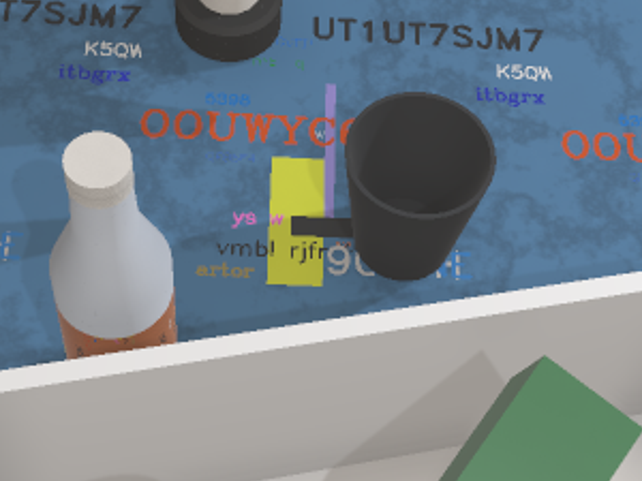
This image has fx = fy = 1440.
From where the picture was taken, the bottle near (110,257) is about 68 cm away.
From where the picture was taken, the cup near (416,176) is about 89 cm away.
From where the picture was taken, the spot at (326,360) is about 69 cm away.
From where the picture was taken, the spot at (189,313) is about 86 cm away.
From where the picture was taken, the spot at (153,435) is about 72 cm away.
